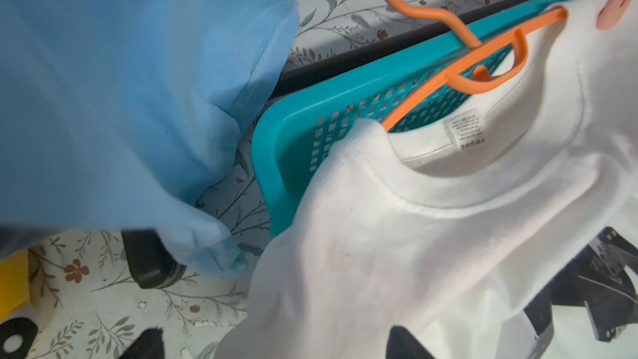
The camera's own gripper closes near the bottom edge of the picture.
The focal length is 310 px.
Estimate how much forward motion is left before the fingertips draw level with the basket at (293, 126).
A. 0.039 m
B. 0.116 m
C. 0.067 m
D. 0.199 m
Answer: B
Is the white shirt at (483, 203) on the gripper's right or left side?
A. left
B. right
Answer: B
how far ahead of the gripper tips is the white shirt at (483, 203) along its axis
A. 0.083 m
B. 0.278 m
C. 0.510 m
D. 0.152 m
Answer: A
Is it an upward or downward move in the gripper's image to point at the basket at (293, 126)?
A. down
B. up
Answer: B
